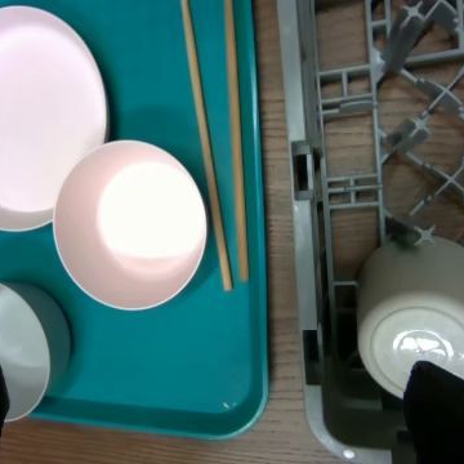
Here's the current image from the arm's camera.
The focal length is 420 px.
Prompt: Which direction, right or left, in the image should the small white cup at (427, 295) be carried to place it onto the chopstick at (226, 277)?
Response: Left.

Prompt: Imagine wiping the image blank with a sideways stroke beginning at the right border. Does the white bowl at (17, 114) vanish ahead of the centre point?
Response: No.

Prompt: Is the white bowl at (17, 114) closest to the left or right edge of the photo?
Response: Left.

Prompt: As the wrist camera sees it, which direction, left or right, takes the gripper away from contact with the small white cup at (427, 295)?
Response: Left.

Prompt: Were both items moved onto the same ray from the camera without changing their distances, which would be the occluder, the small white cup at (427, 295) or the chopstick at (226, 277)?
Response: The small white cup.

